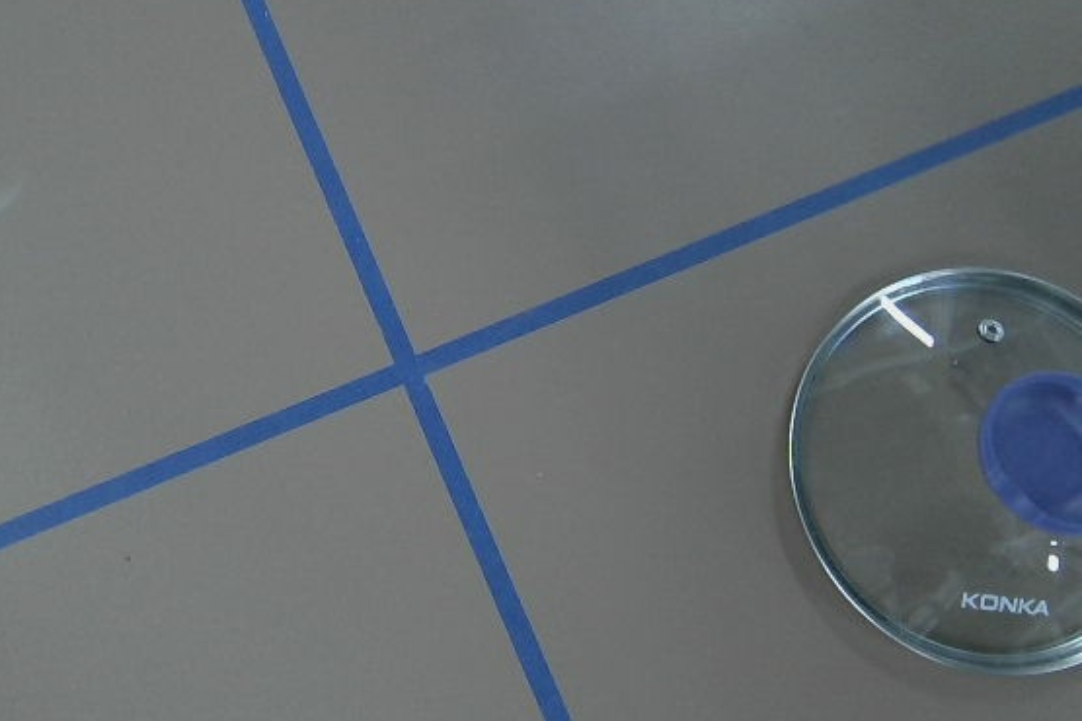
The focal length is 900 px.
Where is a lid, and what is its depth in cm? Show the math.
Pixel: (936, 412)
Edge pixels: (935, 273), (935, 657)
Size in pixels = 657 − 273 = 384 px
True size ≈ 16.8 cm
Depth = focal length × true size / size in pixels = 900 × 16.8 / 384 = 39.4 cm
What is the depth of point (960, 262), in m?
0.413
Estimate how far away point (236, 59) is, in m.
0.424
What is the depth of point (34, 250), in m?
0.406
